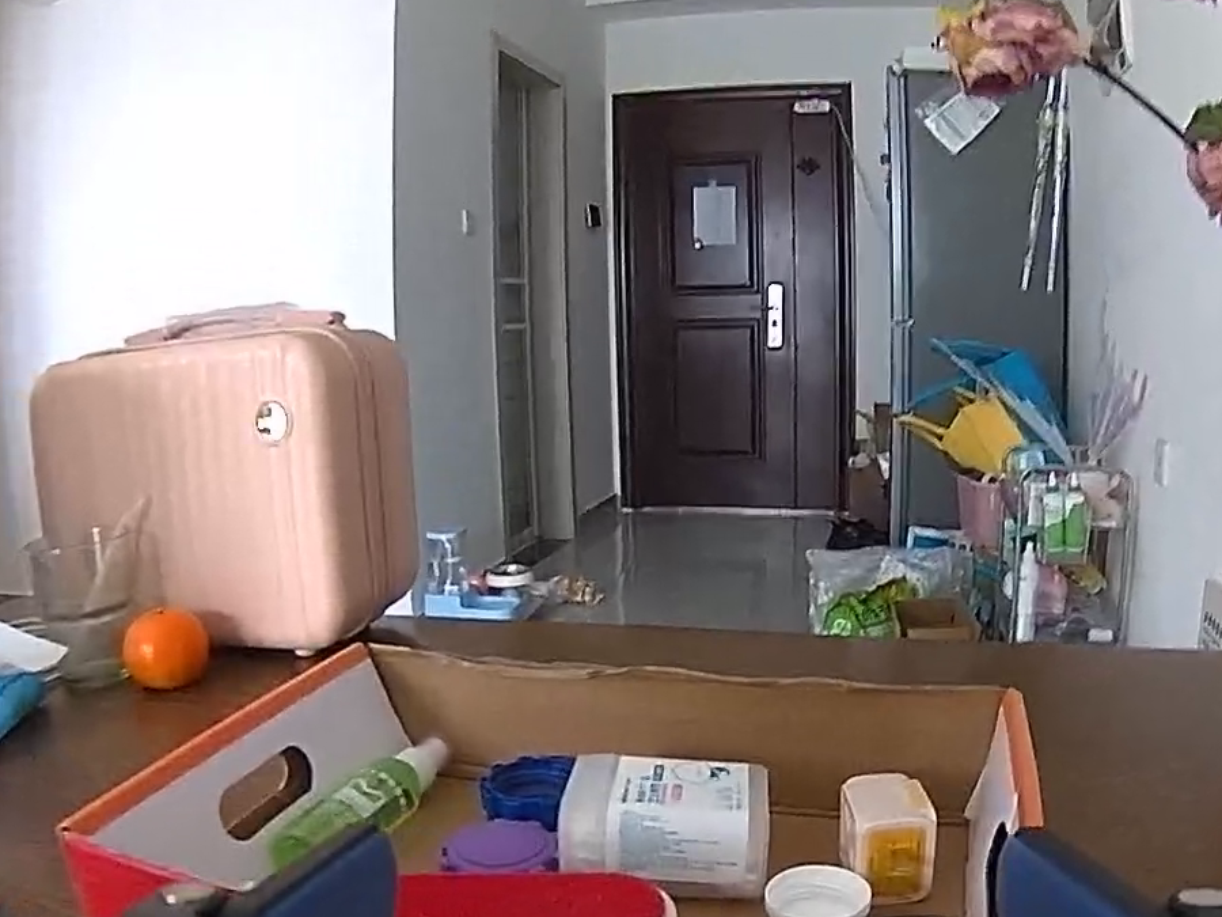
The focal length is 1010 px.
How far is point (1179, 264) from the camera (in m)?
1.698
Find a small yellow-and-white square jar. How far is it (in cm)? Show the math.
Position in the image: (890, 838)
Edges: (839, 838), (936, 838)
Span in pixels = 936 - 839 = 97 px
Actual span ≈ 3.9 cm
Distance = focal length · actual span / span in pixels = 1010 · 3.9 / 97 = 40.6 cm
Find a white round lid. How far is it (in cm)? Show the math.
Position in the image: (818, 893)
Edges: (765, 893), (872, 893)
Span in pixels = 872 - 765 = 107 px
Actual span ≈ 4.2 cm
Distance = focal length · actual span / span in pixels = 1010 · 4.2 / 107 = 39.6 cm
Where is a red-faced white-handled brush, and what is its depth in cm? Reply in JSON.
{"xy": [591, 910], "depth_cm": 34.8}
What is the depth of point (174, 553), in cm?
69.3
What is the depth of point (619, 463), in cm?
516.8
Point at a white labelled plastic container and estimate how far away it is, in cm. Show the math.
Position in the image: (665, 822)
Edges: (557, 819), (770, 832)
Span in pixels = √((770 - 557)² + (832 - 819)²) = 213 px
Actual span ≈ 8.5 cm
Distance = focal length · actual span / span in pixels = 1010 · 8.5 / 213 = 40.3 cm
